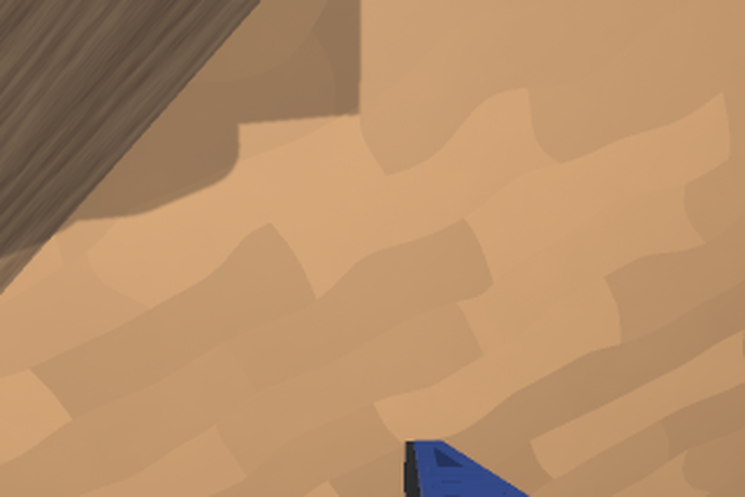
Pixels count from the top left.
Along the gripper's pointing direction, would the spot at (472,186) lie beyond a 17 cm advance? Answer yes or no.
Yes.
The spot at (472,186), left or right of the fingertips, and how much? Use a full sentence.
Compared with the fingertips, the spot at (472,186) sits off to the side by 8.0 cm right.
